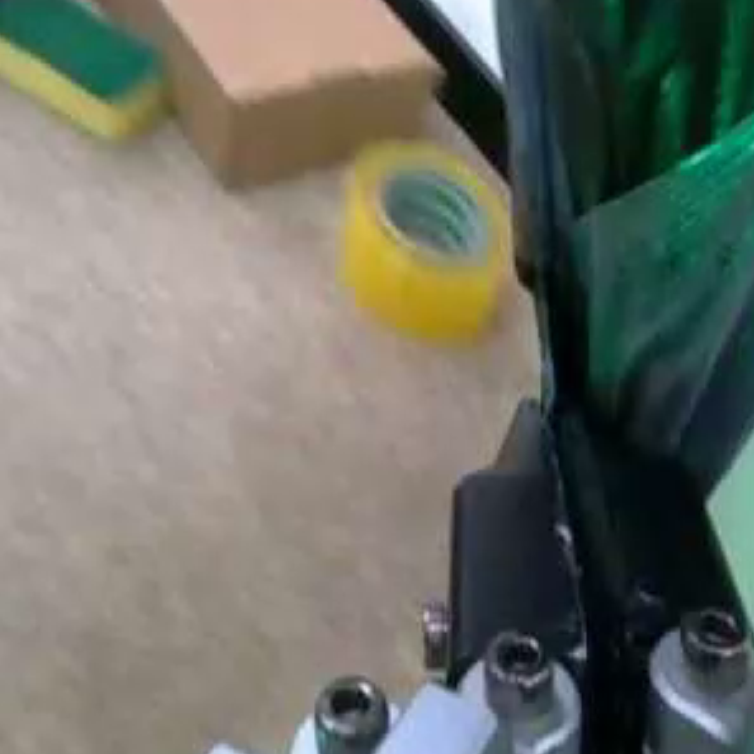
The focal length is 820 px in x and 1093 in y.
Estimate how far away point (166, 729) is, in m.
0.363
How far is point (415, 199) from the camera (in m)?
0.617
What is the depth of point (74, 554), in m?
0.394
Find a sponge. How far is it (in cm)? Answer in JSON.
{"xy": [72, 52], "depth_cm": 56.6}
